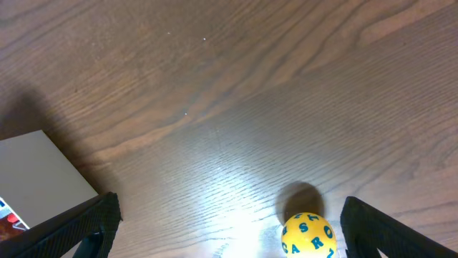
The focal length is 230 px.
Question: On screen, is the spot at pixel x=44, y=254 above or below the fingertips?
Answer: below

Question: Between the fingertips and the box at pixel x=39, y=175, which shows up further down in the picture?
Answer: the fingertips

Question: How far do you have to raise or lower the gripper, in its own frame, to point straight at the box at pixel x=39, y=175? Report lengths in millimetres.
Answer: 111 mm down

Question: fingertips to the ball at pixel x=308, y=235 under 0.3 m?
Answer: yes

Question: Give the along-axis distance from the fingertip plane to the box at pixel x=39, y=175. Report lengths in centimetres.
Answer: 17.4 cm

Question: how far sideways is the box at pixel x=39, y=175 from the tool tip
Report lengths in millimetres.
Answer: 246 mm left

